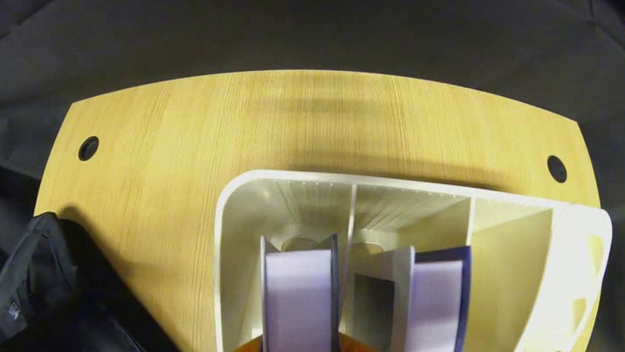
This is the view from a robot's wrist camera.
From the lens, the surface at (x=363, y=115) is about 40 cm away.
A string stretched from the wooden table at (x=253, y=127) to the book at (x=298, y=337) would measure 34 cm.
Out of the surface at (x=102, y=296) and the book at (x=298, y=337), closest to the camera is the book at (x=298, y=337).
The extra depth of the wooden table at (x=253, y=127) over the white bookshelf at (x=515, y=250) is 20 cm.
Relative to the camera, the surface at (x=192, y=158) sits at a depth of 38 cm.
